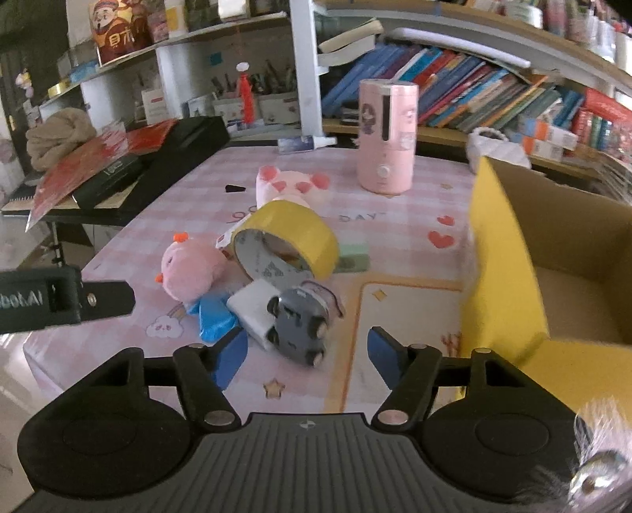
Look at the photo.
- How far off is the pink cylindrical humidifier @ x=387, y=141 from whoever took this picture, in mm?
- 361 mm.
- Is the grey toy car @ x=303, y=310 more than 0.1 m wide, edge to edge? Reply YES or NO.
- NO.
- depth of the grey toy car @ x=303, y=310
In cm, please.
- 19.1 cm.
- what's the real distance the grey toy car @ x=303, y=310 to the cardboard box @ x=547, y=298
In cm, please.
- 27.4 cm.
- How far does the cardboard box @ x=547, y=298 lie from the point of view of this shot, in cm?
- 24.3 cm.
